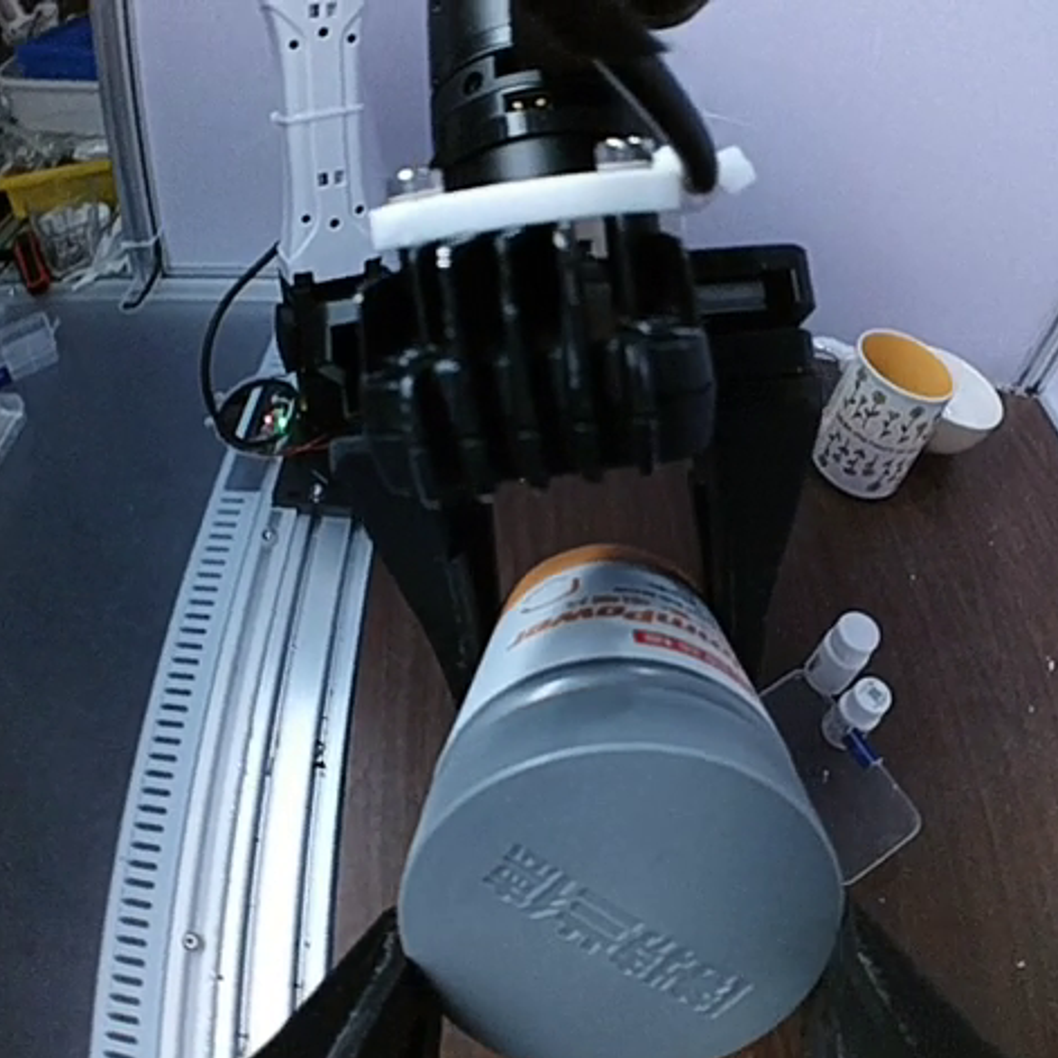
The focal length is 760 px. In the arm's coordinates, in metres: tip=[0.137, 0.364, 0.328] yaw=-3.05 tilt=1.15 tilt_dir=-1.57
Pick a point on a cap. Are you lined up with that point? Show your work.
Cap: at (854, 639)
Where the gripper would land if it went straight down: (620, 941)
Error right in the picture ≈ 0.200 m
Error up in the picture ≈ 0.235 m
Picture right, in the arm's axes = (cos(yaw), sin(yaw)) = (cos(-3.05), sin(-3.05)) = (-0.996, -0.091)
Picture up, in the arm's axes = (-sin(yaw), cos(yaw)) = (0.091, -0.996)
Move = error right * picture right + error up * picture up = 0.200 * (-0.996, -0.091) + 0.235 * (0.091, -0.996) = (-0.178, -0.252) m
New position = tip + move = (0.137, 0.364) + (-0.178, -0.252) = (-0.041, 0.112) m
Distance to move = sqrt((-0.178)^2 + (-0.252)^2) = 0.309 m
Lined up (within 0.02 m)? 0.309 >= 0.02, so no
